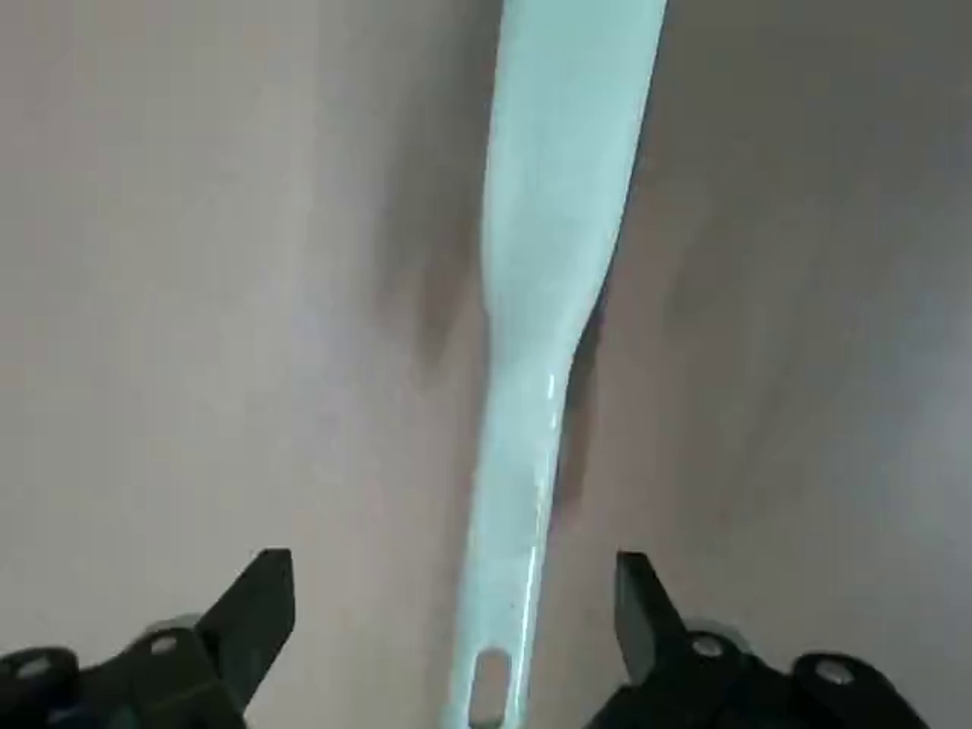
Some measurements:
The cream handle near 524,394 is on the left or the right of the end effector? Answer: right
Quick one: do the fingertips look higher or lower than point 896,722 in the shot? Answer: higher
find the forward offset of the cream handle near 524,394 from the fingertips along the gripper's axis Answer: 4.2cm
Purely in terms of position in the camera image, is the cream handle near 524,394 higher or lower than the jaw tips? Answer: higher
